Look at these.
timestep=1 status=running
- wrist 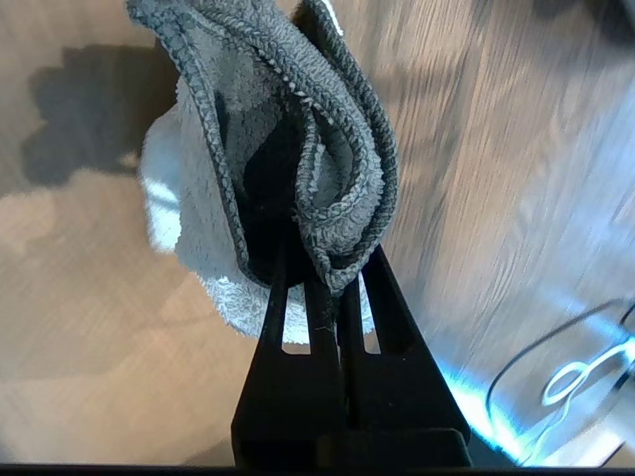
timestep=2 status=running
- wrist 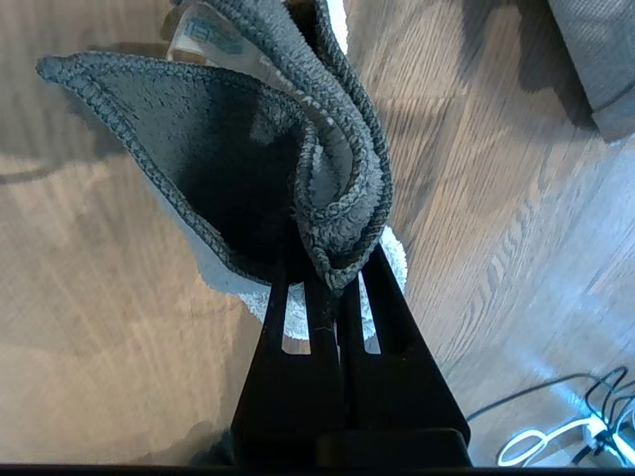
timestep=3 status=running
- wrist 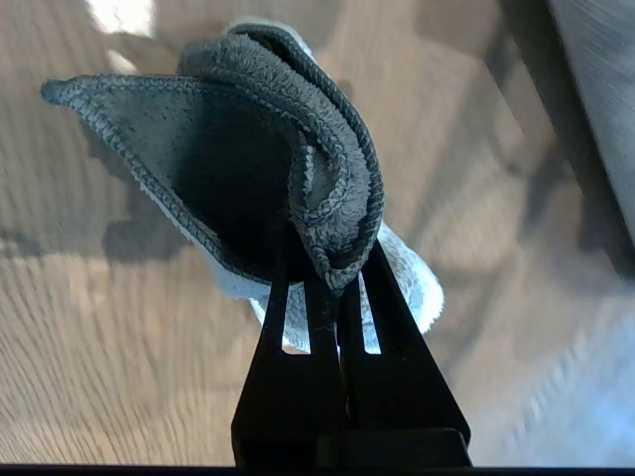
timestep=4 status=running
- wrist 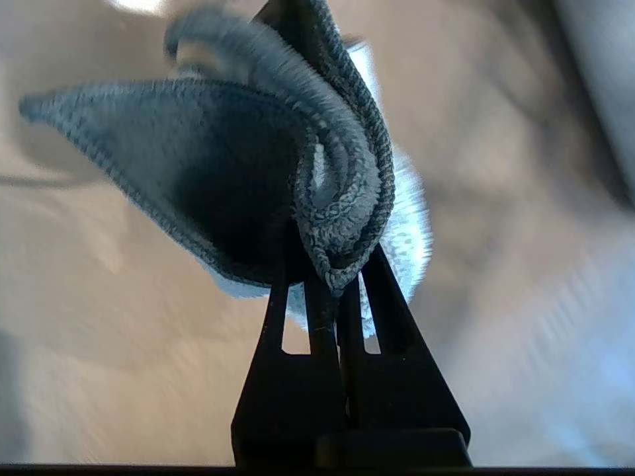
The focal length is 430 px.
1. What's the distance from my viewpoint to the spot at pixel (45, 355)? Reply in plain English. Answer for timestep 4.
It's roughly 314 mm from the lens.
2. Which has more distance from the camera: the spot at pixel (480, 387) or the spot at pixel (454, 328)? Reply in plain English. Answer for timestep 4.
The spot at pixel (480, 387) is the more distant one.
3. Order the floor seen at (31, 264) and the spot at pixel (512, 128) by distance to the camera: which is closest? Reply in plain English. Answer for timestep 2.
Closer: the floor seen at (31, 264)
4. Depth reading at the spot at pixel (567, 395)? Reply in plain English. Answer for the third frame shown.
478 mm.
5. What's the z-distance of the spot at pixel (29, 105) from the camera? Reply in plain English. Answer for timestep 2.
Its depth is about 202 mm.
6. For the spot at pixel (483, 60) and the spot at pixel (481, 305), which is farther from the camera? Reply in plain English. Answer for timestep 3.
The spot at pixel (481, 305) sits farther back.
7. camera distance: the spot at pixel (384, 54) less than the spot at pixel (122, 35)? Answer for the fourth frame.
no
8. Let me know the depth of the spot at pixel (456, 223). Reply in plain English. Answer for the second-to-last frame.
I'd say 280 mm.
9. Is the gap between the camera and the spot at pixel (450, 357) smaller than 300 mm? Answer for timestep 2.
no
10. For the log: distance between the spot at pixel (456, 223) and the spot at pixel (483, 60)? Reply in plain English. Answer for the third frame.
Best guess: 98 mm.
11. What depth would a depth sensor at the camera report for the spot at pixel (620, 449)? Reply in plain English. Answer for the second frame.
1269 mm or so.
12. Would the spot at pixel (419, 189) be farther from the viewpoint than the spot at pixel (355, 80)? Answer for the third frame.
yes
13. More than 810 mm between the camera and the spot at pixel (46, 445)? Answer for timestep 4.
no
